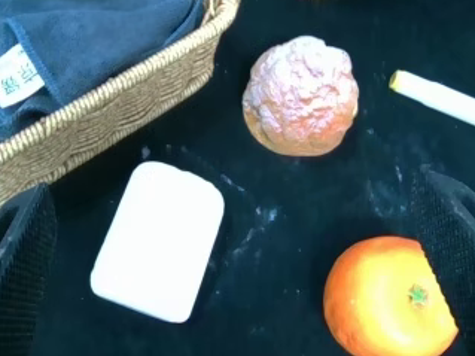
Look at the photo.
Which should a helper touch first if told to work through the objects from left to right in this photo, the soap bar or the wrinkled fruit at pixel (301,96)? the soap bar
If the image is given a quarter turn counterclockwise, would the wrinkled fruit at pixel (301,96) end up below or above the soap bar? above
